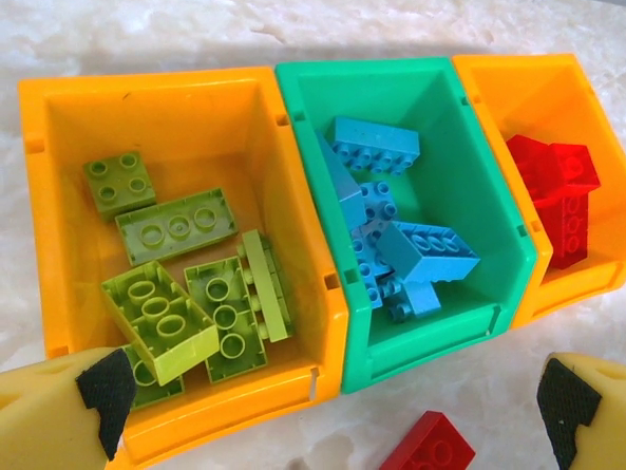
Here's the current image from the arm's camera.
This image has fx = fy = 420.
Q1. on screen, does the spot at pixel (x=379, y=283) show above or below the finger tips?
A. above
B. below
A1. A

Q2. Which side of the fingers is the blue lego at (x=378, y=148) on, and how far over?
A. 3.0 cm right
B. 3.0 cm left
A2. A

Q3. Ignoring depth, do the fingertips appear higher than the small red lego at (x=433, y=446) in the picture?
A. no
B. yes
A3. B

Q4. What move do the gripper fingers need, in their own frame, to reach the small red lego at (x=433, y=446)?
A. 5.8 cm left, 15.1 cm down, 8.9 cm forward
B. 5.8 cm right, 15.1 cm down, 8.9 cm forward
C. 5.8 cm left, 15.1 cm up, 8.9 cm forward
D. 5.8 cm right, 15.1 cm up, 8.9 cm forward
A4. B

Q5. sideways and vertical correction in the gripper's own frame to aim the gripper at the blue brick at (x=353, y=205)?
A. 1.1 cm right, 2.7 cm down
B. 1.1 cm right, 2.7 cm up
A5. A

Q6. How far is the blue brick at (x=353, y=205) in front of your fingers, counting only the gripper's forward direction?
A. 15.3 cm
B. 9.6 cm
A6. A

